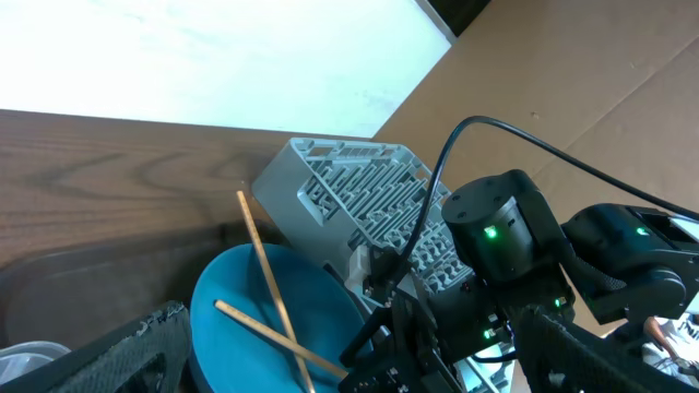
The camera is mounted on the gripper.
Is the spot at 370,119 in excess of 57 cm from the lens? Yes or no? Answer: yes
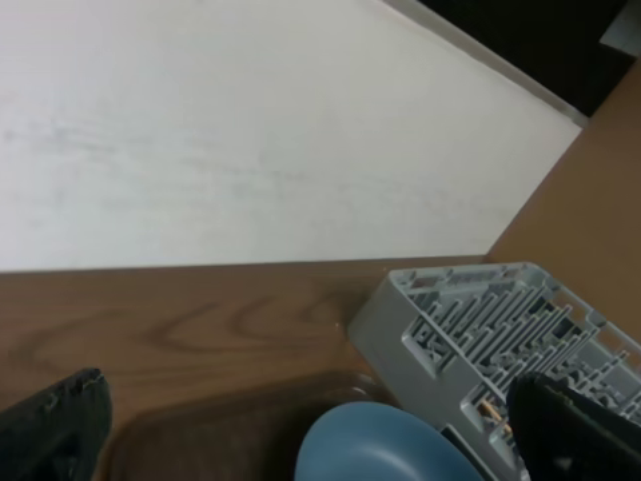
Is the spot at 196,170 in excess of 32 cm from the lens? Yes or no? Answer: yes
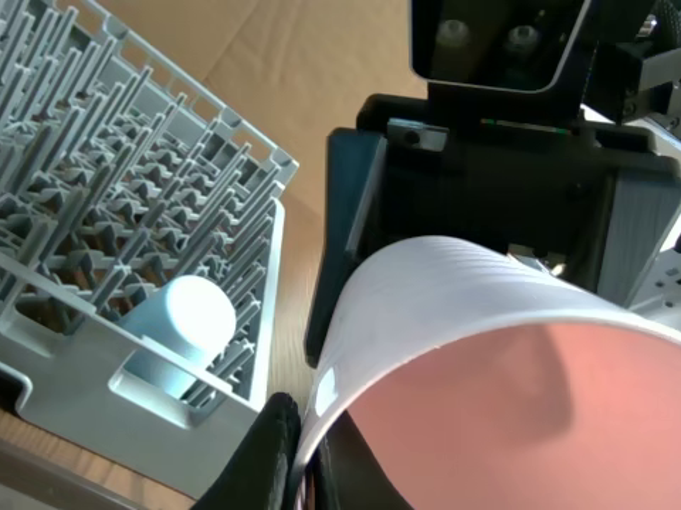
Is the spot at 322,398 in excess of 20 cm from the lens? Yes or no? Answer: no
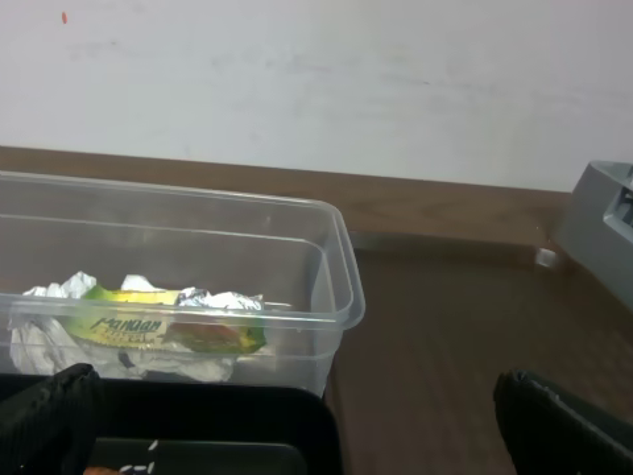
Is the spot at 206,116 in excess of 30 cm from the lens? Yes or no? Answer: yes
